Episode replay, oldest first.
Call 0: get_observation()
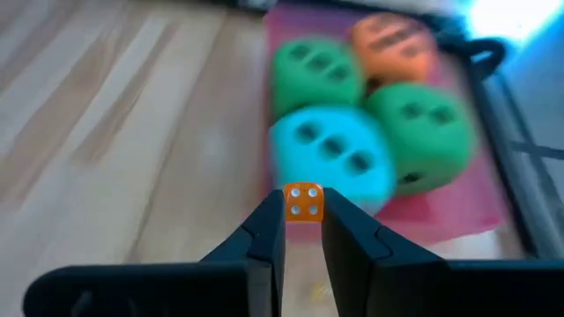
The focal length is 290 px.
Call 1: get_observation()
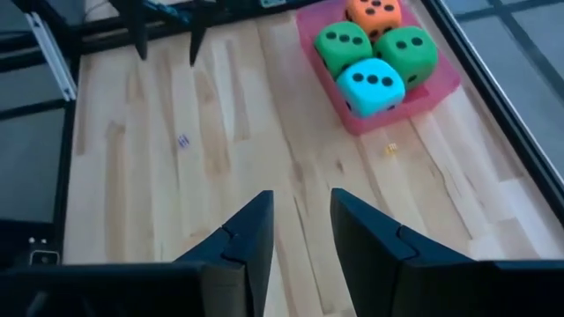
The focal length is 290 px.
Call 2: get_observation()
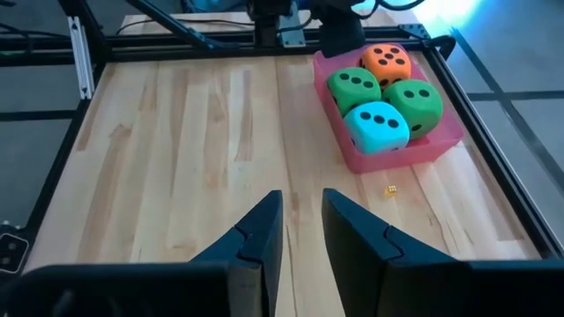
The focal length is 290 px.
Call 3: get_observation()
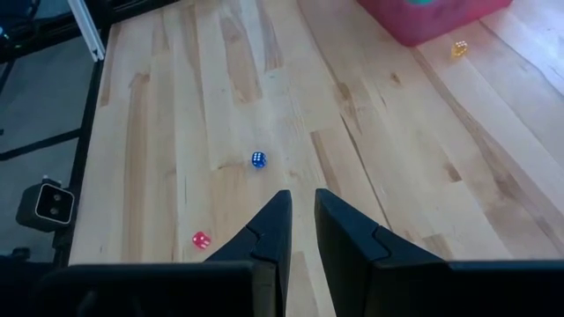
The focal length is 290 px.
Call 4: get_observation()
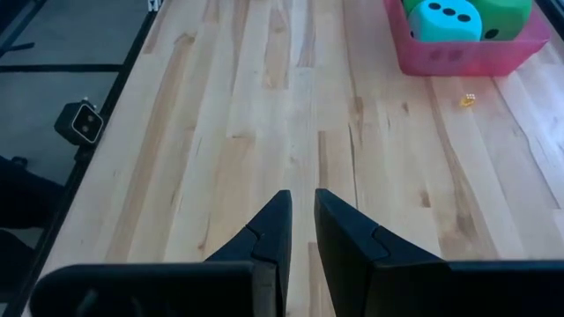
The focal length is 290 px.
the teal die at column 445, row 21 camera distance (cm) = 38.6
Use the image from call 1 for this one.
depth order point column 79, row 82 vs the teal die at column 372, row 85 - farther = point column 79, row 82
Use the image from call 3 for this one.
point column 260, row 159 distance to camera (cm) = 34.1
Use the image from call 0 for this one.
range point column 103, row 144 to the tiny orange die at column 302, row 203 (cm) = 25.3
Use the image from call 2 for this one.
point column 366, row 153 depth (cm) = 43.3
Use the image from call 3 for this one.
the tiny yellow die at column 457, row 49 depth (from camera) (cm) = 36.6
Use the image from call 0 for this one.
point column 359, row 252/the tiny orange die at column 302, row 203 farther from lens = tiny orange die at column 302, row 203
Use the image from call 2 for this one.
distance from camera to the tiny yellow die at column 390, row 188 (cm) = 45.9
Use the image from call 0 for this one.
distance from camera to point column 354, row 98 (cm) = 25.0
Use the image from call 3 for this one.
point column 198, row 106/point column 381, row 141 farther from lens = point column 198, row 106
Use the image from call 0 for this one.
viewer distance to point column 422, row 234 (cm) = 27.0
